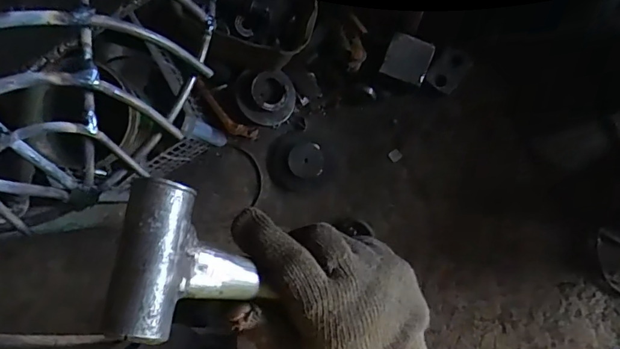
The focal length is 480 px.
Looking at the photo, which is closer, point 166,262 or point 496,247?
point 166,262

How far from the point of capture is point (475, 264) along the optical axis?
111.3cm

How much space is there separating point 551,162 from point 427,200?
0.948 feet

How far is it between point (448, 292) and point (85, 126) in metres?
1.034

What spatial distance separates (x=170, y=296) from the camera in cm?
21.7

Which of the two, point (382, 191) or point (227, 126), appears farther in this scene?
point (382, 191)

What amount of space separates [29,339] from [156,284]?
0.456 meters

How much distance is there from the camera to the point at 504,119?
3.601 feet

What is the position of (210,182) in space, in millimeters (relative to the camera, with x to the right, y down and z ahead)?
(-242, 20, 1164)

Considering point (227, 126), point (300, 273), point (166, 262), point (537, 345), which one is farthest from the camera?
point (537, 345)

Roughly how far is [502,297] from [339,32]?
71.5 cm

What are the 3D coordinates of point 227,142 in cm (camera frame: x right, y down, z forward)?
(-20.2, -7.7, 117.2)

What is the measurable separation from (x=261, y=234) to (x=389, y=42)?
845 millimetres

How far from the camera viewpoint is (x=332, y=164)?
3.731 ft

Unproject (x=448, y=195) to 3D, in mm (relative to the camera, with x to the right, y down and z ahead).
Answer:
(328, 50, 1132)

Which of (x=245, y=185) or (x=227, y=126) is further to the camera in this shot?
(x=245, y=185)

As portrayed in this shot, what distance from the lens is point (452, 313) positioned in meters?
1.126

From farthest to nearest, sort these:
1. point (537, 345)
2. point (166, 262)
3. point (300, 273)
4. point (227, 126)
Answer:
1. point (537, 345)
2. point (227, 126)
3. point (300, 273)
4. point (166, 262)

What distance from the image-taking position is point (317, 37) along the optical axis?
105.0 centimetres

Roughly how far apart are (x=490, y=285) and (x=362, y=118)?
49.0 cm

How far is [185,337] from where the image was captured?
627 mm

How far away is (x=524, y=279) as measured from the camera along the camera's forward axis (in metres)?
1.123

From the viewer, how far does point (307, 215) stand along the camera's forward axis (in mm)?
1137
